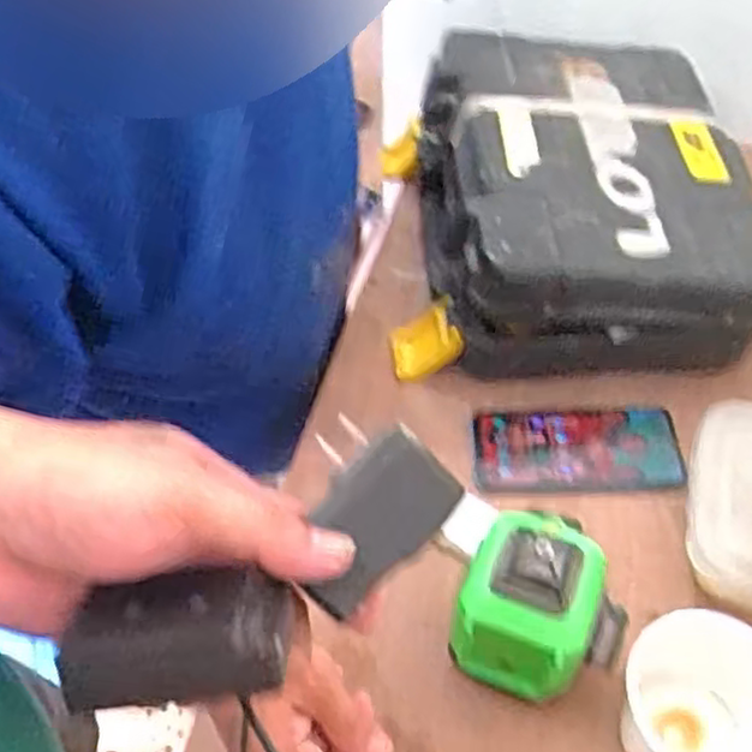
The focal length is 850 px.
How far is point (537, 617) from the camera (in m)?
0.486
